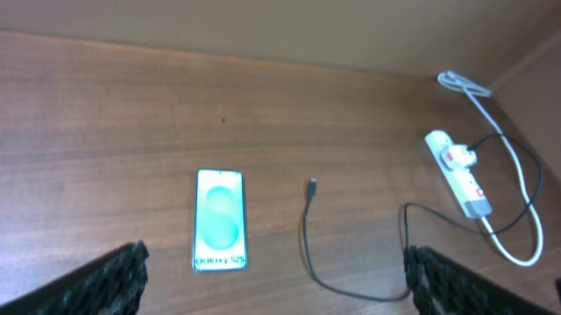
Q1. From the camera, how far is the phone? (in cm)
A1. 38.4 cm.

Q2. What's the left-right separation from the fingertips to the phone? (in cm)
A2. 8.3 cm left.

